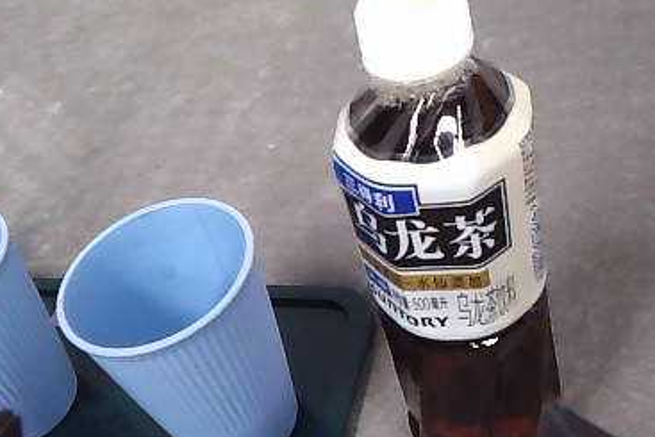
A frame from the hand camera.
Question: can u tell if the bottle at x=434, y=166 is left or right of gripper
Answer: Right.

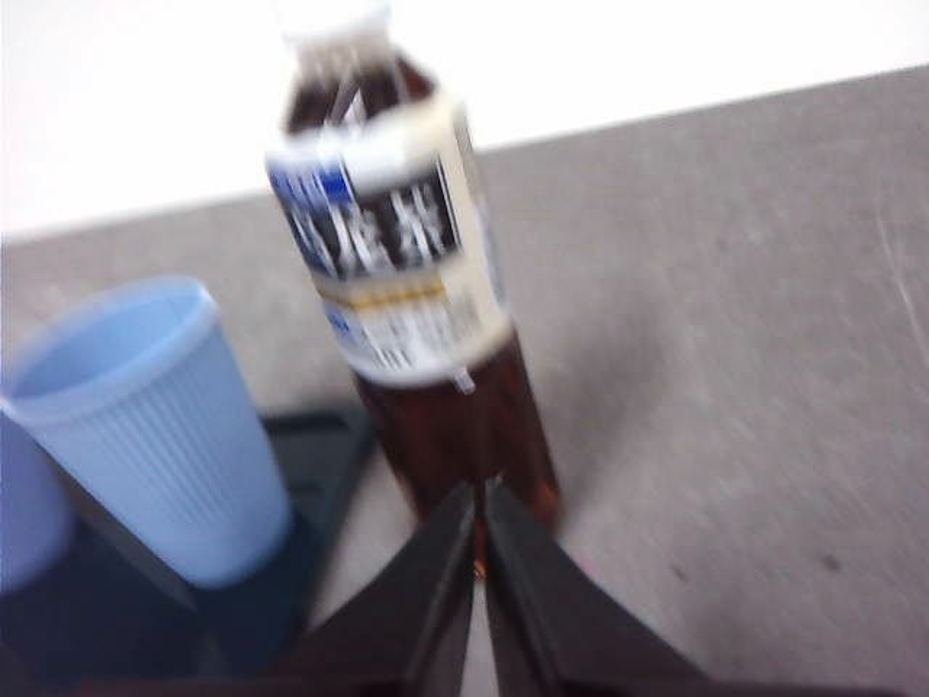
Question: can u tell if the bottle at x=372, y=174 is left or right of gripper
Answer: Left.

